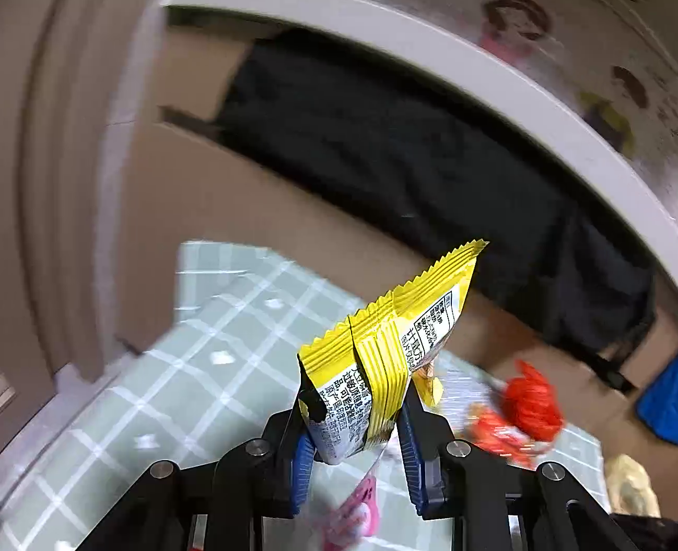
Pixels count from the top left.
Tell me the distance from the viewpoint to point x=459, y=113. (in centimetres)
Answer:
30 centimetres
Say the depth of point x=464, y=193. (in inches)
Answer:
13 inches
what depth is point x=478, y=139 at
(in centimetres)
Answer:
30 centimetres
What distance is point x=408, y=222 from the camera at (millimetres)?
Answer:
353 millimetres
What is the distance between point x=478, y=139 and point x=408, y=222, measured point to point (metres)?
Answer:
0.12 metres
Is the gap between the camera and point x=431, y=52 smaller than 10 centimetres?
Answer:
no
